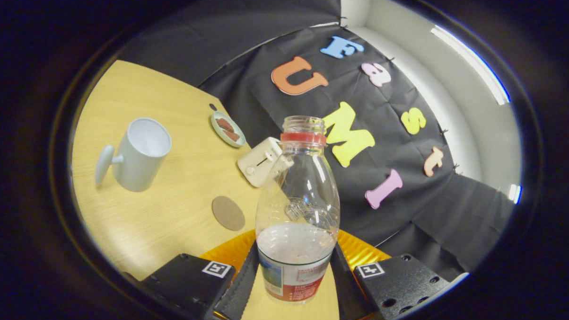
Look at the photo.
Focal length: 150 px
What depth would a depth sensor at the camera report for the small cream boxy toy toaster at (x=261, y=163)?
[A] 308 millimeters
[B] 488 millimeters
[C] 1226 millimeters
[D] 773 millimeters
B
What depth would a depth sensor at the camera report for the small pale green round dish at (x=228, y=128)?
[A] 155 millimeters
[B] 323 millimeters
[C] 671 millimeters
C
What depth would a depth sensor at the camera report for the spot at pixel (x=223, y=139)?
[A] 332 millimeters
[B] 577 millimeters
B
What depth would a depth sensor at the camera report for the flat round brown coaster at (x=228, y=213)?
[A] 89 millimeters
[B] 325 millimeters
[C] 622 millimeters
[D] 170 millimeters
B
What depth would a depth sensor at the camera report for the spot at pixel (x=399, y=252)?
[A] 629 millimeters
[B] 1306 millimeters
A
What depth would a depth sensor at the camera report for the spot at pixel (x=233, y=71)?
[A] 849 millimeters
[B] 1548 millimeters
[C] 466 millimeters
A
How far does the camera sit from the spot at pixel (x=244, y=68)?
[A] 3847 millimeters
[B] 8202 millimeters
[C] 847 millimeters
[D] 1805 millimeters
C
